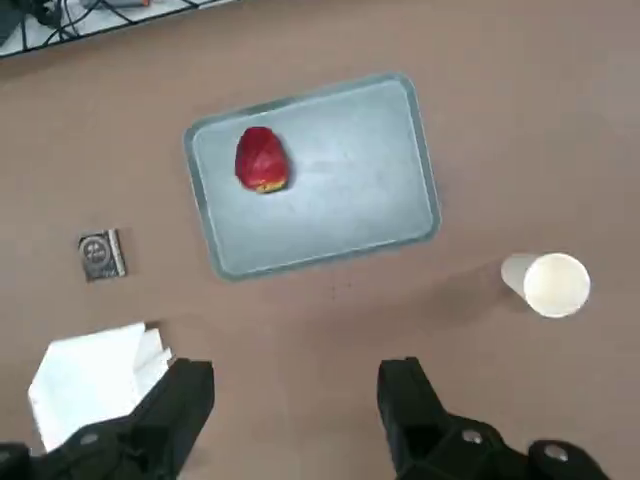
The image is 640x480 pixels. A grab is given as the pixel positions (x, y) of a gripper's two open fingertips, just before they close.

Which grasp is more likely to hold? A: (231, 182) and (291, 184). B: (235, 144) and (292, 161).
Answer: B

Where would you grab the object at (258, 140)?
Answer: [[232, 160], [291, 163]]

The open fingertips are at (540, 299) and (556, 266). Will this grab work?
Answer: No

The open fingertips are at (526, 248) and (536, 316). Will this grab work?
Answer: Yes

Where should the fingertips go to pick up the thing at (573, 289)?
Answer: [[530, 313], [558, 248]]

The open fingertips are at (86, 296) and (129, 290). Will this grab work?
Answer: No

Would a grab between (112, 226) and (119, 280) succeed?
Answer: Yes

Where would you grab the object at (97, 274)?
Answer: [[78, 257], [130, 253]]

